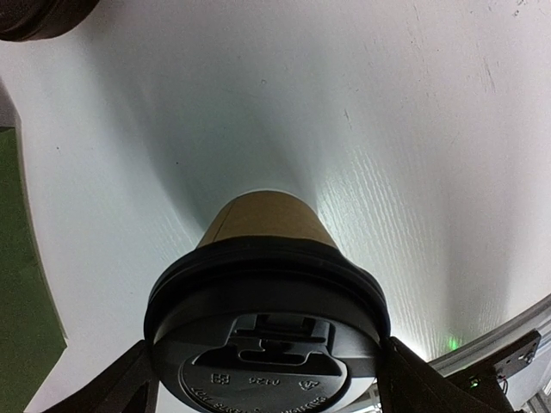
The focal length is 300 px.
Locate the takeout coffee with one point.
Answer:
(259, 231)

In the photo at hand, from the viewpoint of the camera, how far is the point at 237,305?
70 millimetres

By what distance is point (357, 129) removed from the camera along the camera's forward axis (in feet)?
0.498

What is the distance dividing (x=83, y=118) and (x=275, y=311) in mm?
156

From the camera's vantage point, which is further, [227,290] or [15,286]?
[15,286]

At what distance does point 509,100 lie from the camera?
0.462 ft

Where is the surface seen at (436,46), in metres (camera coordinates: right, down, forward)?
(0.094, -0.090, 0.131)

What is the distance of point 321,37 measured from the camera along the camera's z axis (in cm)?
13.2

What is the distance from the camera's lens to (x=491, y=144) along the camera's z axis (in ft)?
0.503

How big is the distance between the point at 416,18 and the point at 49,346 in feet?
1.222

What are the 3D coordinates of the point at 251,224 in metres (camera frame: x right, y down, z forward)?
(-0.007, 0.006, 0.112)

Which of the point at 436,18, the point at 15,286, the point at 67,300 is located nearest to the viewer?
the point at 436,18

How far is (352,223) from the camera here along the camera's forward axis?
175 millimetres

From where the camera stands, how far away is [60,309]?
0.684 feet

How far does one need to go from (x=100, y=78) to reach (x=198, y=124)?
6.6 cm

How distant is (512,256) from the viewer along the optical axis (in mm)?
190

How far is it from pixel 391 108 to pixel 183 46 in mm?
116

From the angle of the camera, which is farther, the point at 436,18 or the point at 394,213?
the point at 394,213
